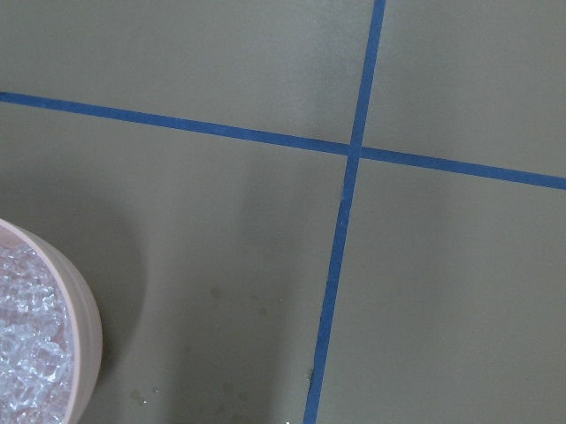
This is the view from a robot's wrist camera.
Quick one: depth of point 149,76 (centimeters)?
37.7 cm
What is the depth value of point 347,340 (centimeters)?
33.7 cm
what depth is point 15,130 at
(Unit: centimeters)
37.8 cm
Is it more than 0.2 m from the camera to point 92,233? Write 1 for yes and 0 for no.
1
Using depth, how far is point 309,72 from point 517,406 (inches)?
12.9 in
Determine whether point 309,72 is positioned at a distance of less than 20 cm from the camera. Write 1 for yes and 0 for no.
0
